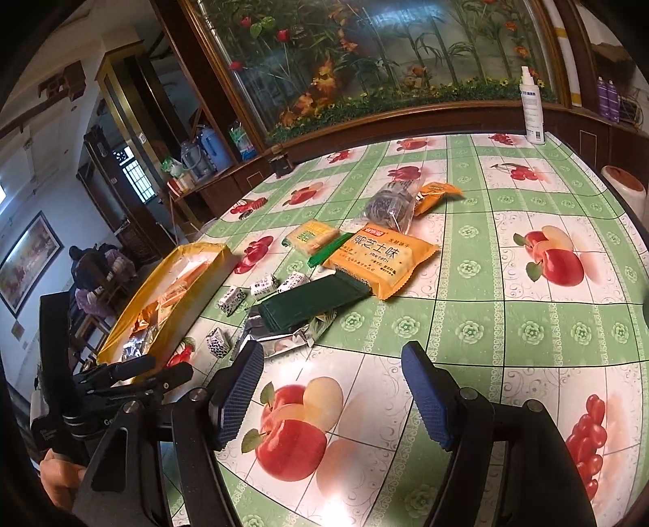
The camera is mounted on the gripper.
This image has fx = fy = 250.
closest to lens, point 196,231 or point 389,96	point 389,96
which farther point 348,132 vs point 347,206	point 348,132
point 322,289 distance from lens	0.229 m
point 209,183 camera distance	1.520 m
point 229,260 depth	0.364 m
